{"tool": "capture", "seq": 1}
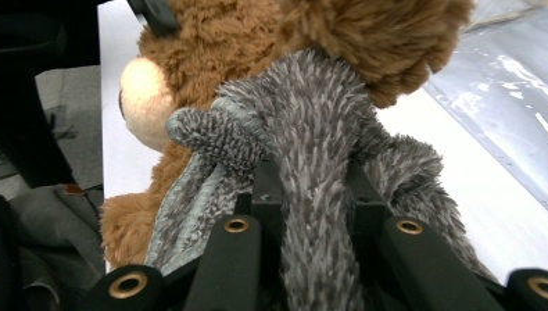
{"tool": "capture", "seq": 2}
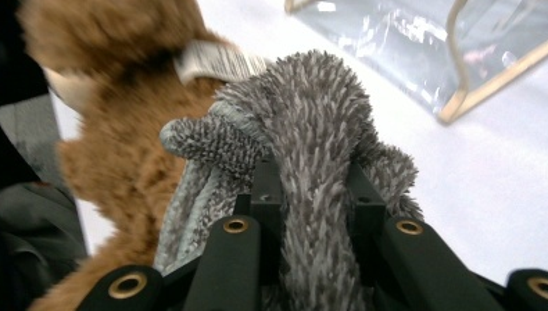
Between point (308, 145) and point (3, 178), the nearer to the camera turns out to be point (308, 145).
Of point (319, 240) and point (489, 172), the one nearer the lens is point (319, 240).
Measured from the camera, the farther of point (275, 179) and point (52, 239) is point (52, 239).
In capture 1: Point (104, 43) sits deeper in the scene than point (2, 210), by 2.1in.
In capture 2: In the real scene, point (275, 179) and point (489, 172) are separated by 7.8in, point to point.
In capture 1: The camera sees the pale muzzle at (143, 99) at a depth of 5.9in.
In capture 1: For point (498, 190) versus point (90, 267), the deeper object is point (90, 267).
